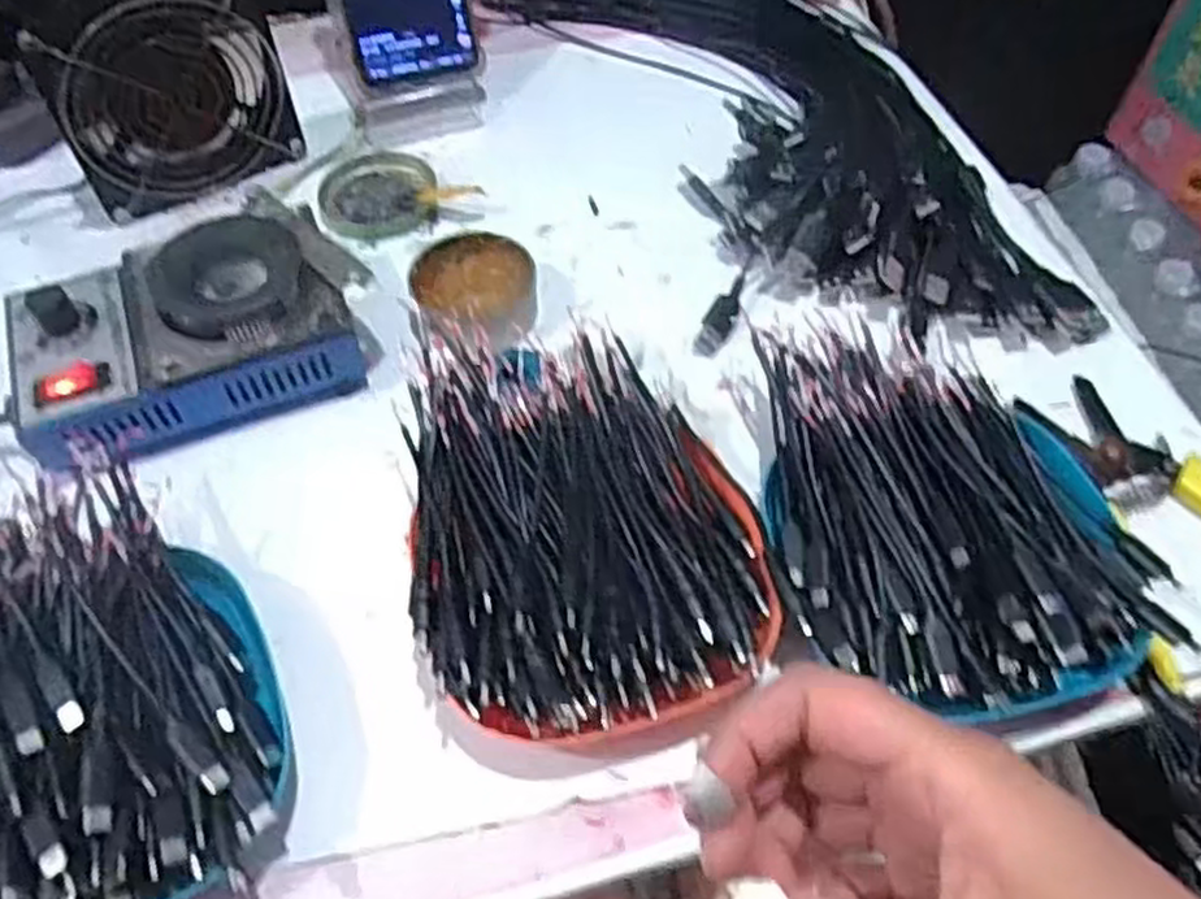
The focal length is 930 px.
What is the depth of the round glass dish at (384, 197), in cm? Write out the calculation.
Opposite edges: (318, 206), (436, 206)
Physical size ≈ 6.9 cm
Size in the image = 436 - 318 = 118 px
Distance = focal length · physical size / size in the image = 930 · 6.9 / 118 = 54.4 cm
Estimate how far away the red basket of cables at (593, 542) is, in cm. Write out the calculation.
Opposite edges: (602, 331), (602, 756)
Physical size ≈ 17.7 cm
Size in the image = 756 - 331 = 425 px
Distance = focal length · physical size / size in the image = 930 · 17.7 / 425 = 38.7 cm
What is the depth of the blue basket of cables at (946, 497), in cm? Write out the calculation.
Opposite edges: (751, 332), (1093, 694)
Physical size ≈ 20.8 cm
Size in the image = √((1093 - 751)² + (694 - 332)²) = 498 px
Distance = focal length · physical size / size in the image = 930 · 20.8 / 498 = 38.8 cm
